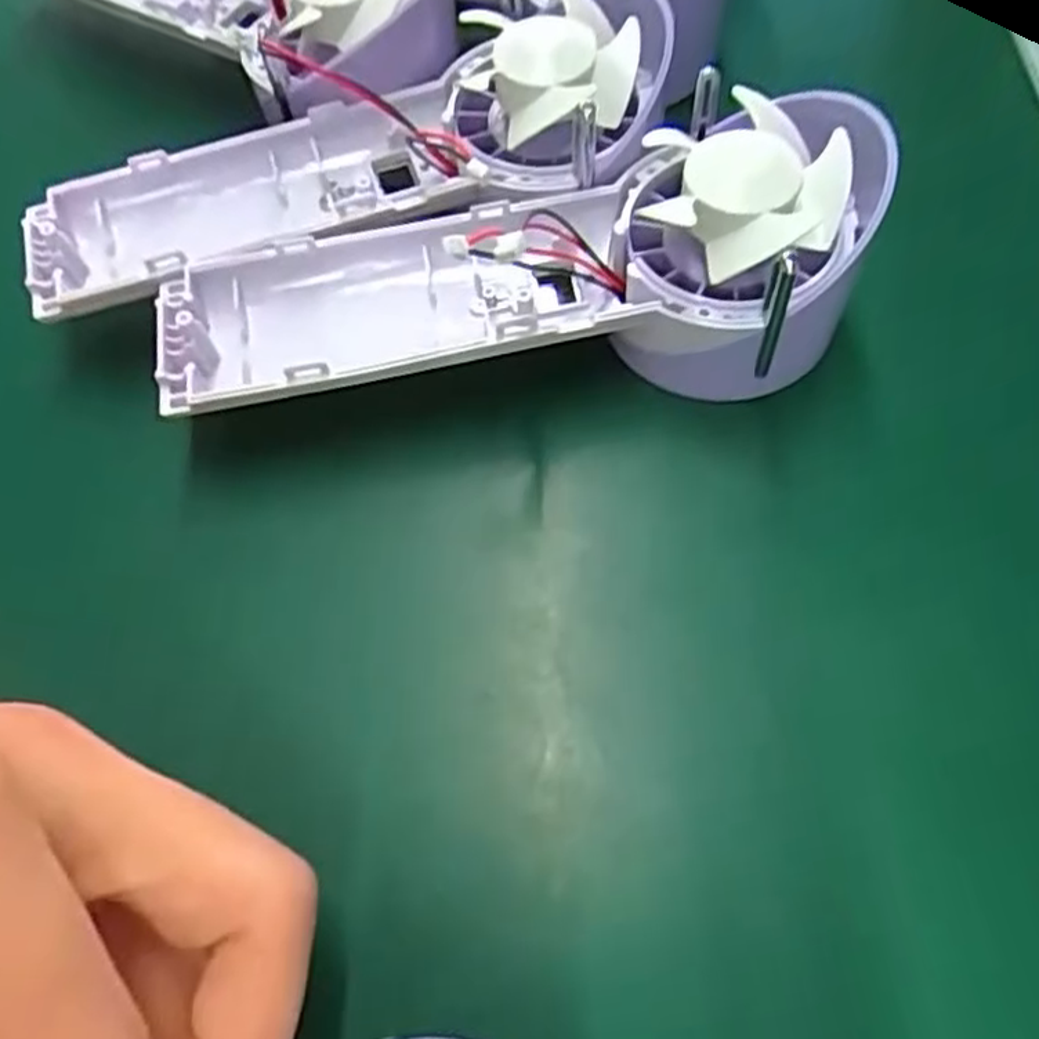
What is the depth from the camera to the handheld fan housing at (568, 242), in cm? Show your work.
Edges: (166, 283), (861, 265)
Real size across the line of sight ≈ 17.2 cm
Size in the image = √((861 - 166)² + (283 - 265)²) = 695 px
Focal length ≈ 880 px
Distance = focal length × real size / size in the image = 880 × 17.2 / 695 = 21.8 cm
